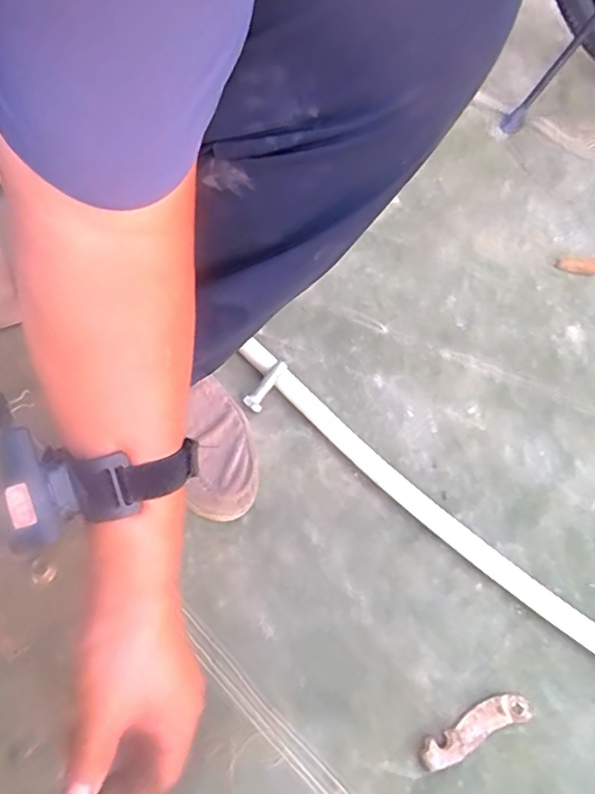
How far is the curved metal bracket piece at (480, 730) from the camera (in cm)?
46.6
